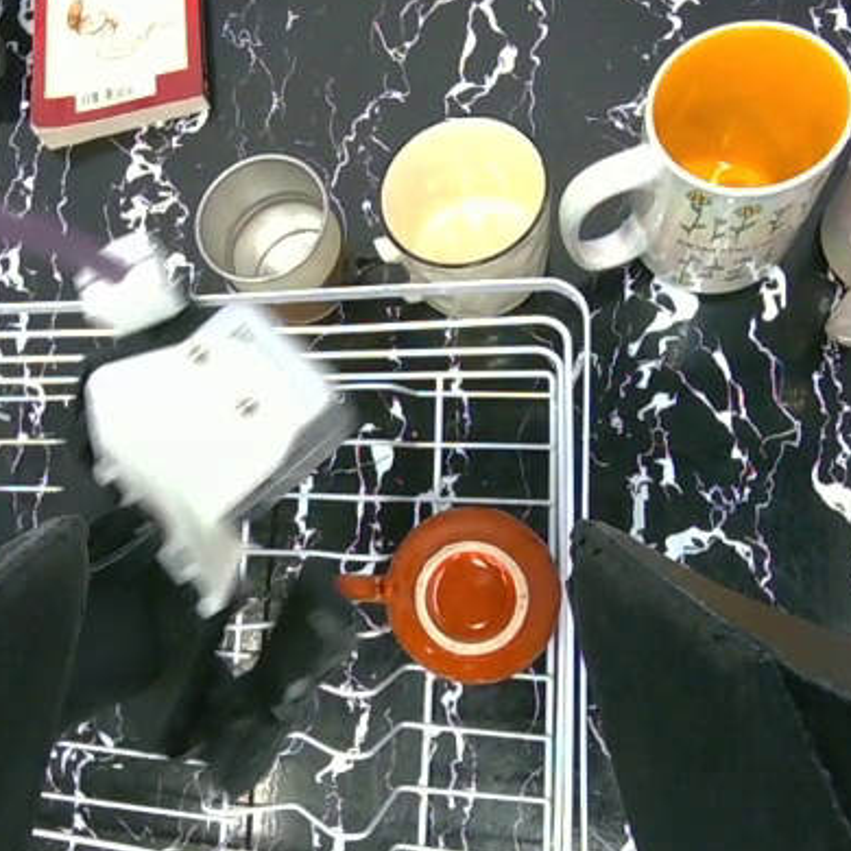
**Were the photo printed and hung upside down on a wall, which of the squat reddish-brown cup seen at (472, 592) or the cream cup seen at (468, 204) would be seen nearer the floor?**
the cream cup

**Which vertical edge of the frame is not the closest one to the orange-lined mug, right or left?**
left

**Which way would a fan aimed from the orange-lined mug at the squat reddish-brown cup seen at (472, 592) push the air, left or right as seen by the camera?**
left

**Suppose a hand presses on the camera-view left side of the cream cup seen at (468, 204) and shoves it sideways; will the cream cup seen at (468, 204) go away from the gripper or toward the gripper?**
away from the gripper

**Suppose the cream cup seen at (468, 204) slid a tiny bit right within the picture. Would its on-screen distance from the grey cup seen at (271, 228) grow?**
yes

